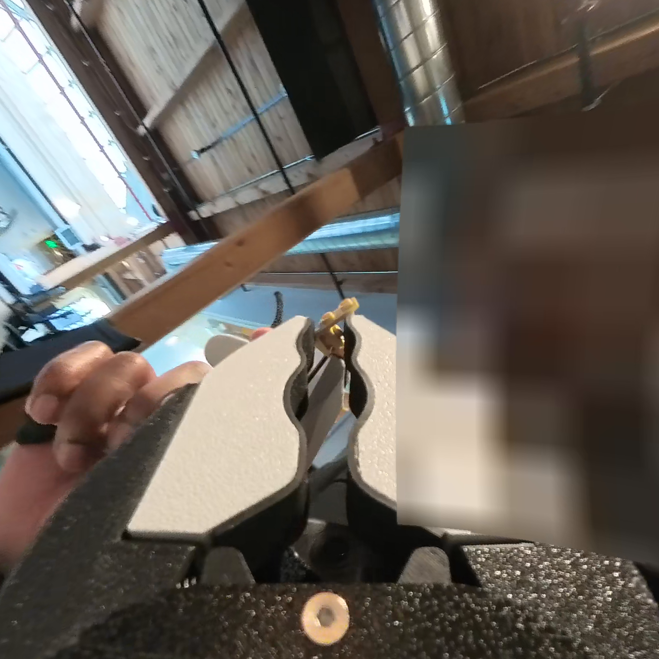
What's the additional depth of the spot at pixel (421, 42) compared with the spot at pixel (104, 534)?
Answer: roughly 5.5 feet
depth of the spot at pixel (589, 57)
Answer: roughly 5.2 feet
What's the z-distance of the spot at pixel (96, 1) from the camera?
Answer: roughly 15.1 feet
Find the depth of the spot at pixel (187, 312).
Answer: roughly 5.3 feet
